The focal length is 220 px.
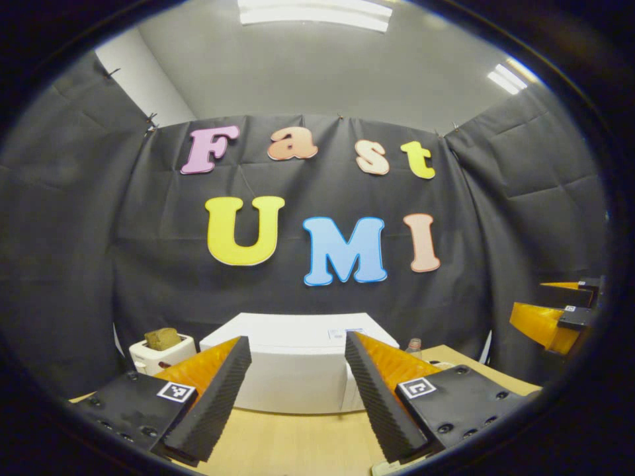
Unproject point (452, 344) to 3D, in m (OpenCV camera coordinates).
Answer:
(0.700, 0.595, 0.769)

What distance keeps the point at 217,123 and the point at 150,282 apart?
44.62 inches

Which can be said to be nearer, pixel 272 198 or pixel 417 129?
pixel 272 198

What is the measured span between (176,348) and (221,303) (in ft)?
1.099

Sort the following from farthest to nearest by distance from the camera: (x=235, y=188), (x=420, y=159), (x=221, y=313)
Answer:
(x=420, y=159)
(x=235, y=188)
(x=221, y=313)

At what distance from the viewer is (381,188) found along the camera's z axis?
40.62 inches

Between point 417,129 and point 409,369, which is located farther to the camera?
point 417,129

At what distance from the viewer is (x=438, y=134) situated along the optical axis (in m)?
1.289

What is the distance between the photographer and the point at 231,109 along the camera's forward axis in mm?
1964

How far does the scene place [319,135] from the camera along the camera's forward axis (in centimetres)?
110.4

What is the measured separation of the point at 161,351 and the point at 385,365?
646 millimetres

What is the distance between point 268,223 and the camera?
897 millimetres

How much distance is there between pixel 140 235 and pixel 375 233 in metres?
1.106

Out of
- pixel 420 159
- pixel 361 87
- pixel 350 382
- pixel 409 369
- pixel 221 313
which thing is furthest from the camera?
pixel 361 87

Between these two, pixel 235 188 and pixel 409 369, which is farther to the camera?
pixel 235 188

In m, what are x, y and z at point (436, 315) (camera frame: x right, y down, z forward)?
(0.587, 0.413, 0.834)

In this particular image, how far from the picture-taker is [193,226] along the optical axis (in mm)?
823

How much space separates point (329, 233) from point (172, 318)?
32.65 inches

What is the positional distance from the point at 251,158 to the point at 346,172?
50.8cm

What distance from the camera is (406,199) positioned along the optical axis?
1.034 m

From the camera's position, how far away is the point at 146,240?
0.732 metres

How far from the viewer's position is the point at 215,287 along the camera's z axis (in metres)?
0.792

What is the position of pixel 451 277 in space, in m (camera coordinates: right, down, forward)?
(0.686, 0.219, 0.895)
